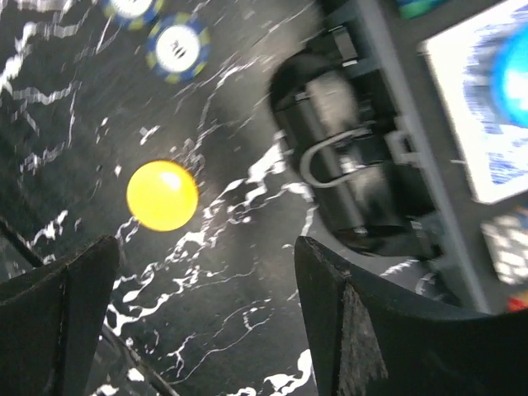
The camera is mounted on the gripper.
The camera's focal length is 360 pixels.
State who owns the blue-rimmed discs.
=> Can't tell from the photo
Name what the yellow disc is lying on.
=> a black surface with white marbling
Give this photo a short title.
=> Yellow disc on a marbled surface
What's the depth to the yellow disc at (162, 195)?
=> 25.2 cm
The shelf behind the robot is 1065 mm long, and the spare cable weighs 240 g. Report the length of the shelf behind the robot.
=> 1065 mm
